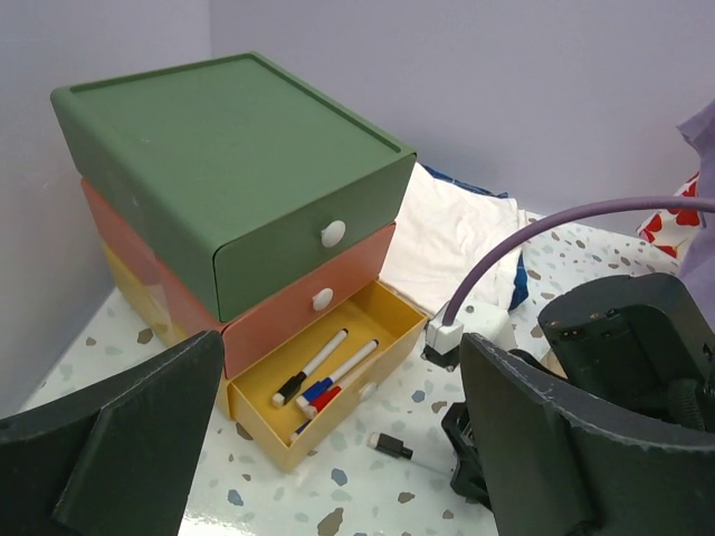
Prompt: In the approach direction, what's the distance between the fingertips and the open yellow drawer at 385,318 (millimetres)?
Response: About 195 millimetres.

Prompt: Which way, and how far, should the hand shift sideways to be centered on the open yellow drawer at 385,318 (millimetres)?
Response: 33 millimetres right.

